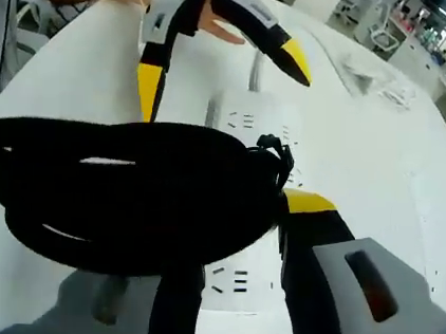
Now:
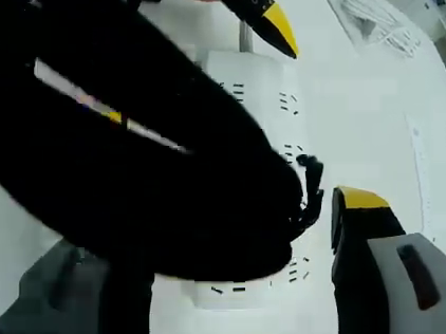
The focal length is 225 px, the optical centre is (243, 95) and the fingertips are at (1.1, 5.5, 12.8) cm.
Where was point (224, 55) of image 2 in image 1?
[237, 92]
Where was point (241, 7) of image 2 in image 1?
[262, 41]
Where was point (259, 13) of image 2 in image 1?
[278, 45]
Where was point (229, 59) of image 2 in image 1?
[242, 95]
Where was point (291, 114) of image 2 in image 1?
[292, 143]
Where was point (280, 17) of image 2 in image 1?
[296, 49]
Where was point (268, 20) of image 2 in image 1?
[286, 51]
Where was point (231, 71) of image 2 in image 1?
[243, 104]
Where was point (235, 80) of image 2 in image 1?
[246, 112]
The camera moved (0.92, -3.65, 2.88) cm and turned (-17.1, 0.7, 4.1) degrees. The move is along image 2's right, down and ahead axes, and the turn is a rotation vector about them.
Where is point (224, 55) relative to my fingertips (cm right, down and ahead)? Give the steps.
Same point in image 1: (237, 92)
Lens distortion: small
Corrected for the turn = (237, 92) rotated by (17.1, -0.7, -4.1) degrees = (231, 23)
Parallax in y = 23 − 55 = -32 px
Pixels from centre = 23 − 95 = -72 px
Depth = (focal length × move down − pixels from centre × move ahead) ÷ parallax = (225 × (-3.65) − (-72) × 2.88) ÷ (-32) = (-821.25 − (-207.36)) ÷ (-32) = -613.89 ÷ (-32) = 19.2 cm
Right of the camera = (x − centre x) × depth ÷ focal length = (224 − 243) × 19.2 ÷ 225 = -1.6 cm
Down from the camera = (y − centre y) × depth ÷ focal length = (55 − 95) × 19.2 ÷ 225 = -3.4 cm
From the fingertips = (right, down, depth) − fingertips = (-1.6, -3.4, 19.2) − (1.1, 5.5, 12.8) = (-2.7, -8.9, 6.4) cm
Is that point where the fingertips would close? no
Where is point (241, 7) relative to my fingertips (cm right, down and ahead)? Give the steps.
Same point in image 1: (262, 41)
Lens distortion: too large to triangulate
Depth by eye ≈ 17.6 cm
Right of the camera ≈ -0.1 cm
Down from the camera ≈ -7.2 cm
From the fingertips = (right, down, depth) − fingertips = (-0.1, -7.2, 17.6) − (1.1, 5.5, 12.8) = (-1.2, -12.7, 4.8) cm
Is that point where the fingertips would close? no
